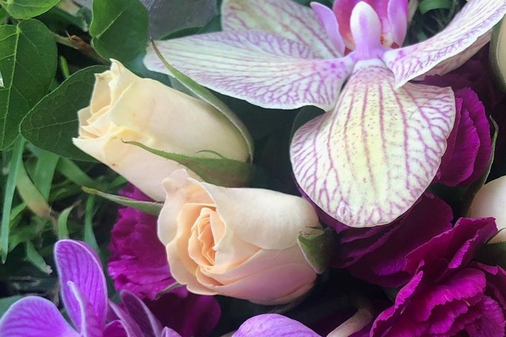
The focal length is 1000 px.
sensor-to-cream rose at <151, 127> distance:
222 mm
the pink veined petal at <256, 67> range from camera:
234 mm
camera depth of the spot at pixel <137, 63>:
258 mm
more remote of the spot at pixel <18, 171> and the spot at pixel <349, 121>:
the spot at pixel <18, 171>
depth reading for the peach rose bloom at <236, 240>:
211 mm
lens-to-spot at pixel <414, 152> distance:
212 mm
